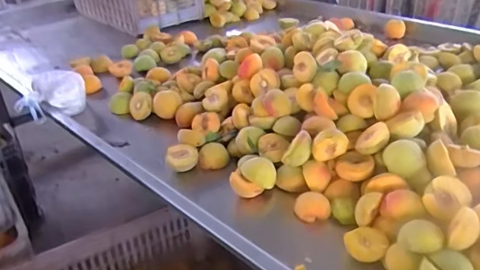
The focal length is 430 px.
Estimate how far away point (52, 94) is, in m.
0.99
